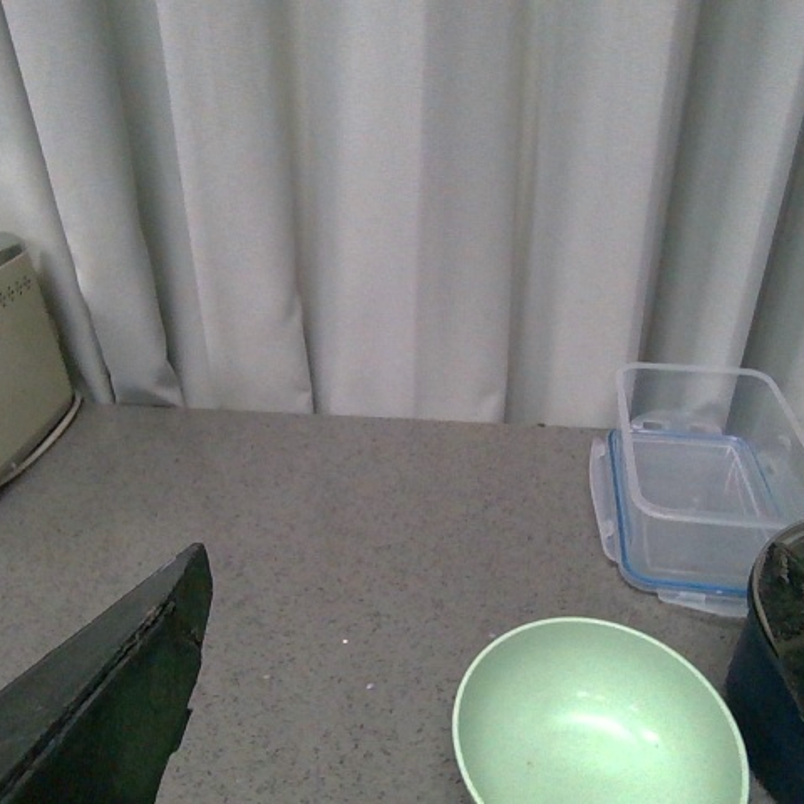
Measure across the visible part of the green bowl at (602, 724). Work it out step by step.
Physical size ≈ 13.1 cm
Edge pixels: (453, 710), (729, 710)
Size in the image = 729 − 453 = 276 px
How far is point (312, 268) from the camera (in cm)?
58.7
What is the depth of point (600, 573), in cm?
47.0
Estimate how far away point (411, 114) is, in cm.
50.0
